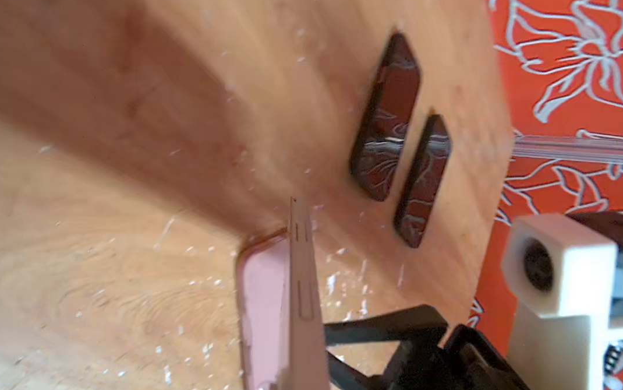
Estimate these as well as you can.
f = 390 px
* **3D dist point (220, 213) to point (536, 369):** 0.185 m.
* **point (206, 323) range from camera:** 0.253 m.
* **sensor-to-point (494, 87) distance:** 0.713 m.
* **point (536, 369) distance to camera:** 0.187 m.
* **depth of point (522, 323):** 0.191 m.
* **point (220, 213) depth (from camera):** 0.251 m.
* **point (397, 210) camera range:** 0.463 m.
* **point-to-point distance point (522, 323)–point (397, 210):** 0.274 m.
